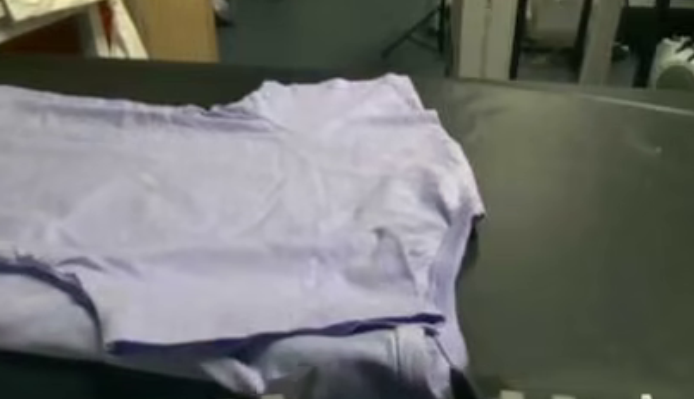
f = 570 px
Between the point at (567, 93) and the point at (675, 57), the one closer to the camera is the point at (567, 93).
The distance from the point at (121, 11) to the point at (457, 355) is 50.2 inches.
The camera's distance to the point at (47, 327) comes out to 10.5 inches.
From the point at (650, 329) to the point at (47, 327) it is 11.7 inches.
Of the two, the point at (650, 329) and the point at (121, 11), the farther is the point at (121, 11).
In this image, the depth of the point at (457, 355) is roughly 9.9 inches.
